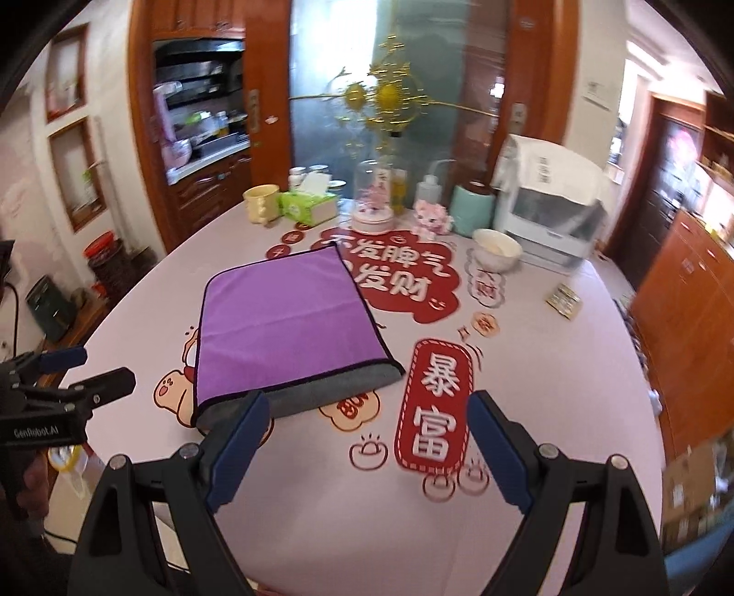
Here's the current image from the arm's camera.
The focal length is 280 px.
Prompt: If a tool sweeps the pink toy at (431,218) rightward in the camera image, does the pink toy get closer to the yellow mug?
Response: No

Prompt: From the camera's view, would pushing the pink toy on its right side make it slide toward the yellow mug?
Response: Yes

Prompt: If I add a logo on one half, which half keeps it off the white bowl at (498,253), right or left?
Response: Left

